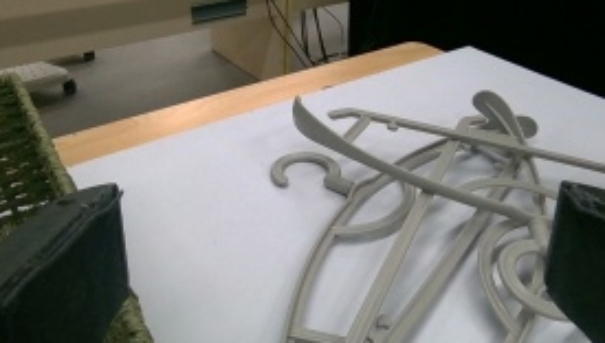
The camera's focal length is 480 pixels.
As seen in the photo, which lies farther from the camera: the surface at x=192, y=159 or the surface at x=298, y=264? the surface at x=192, y=159
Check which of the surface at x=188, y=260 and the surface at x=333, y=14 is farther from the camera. the surface at x=333, y=14
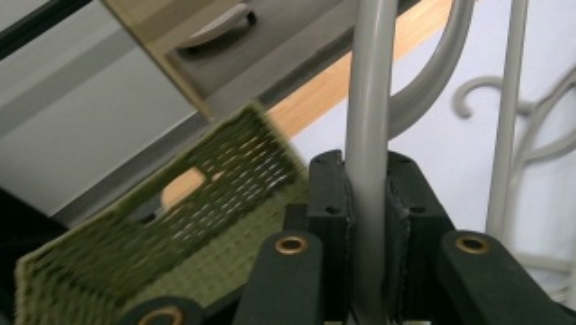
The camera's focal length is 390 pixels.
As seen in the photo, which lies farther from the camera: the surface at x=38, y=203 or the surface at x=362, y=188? the surface at x=38, y=203
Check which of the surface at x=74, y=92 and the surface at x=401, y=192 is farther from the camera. the surface at x=74, y=92
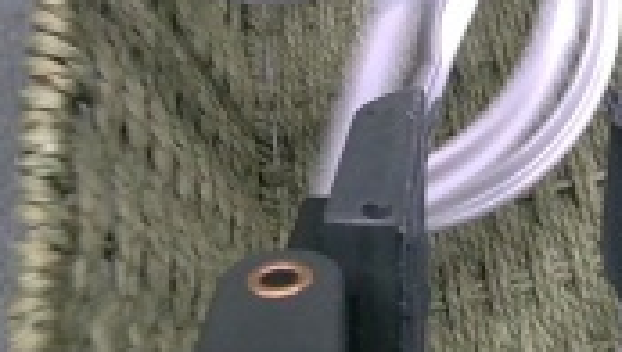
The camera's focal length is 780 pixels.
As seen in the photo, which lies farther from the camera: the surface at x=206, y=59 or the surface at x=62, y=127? the surface at x=206, y=59
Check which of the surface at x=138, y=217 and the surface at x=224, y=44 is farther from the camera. the surface at x=224, y=44
